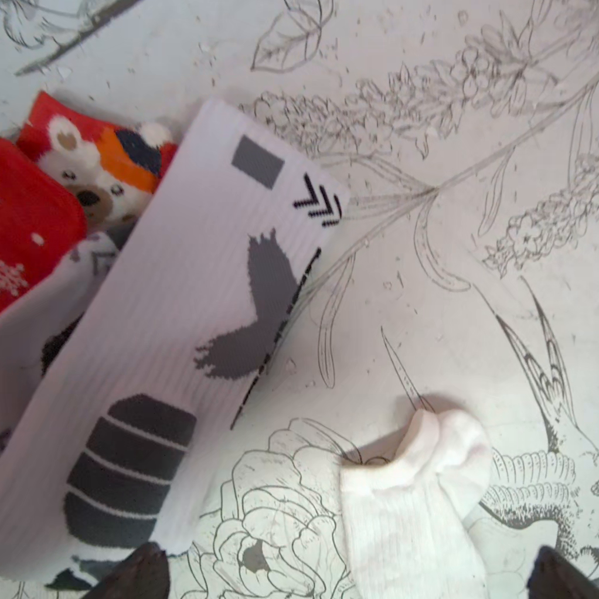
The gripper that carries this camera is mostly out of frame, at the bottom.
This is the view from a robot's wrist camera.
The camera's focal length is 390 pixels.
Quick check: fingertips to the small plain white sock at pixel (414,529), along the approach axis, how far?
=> 7.0 cm.
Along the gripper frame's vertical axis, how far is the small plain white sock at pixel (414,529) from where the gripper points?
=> Down by 7.2 cm.
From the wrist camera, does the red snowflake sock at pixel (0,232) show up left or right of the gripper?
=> Left.
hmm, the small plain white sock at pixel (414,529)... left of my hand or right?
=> Right.
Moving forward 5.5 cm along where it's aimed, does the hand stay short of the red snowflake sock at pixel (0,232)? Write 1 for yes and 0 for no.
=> 1
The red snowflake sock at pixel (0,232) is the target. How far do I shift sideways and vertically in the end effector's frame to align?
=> Left by 15.5 cm; up by 5.1 cm.
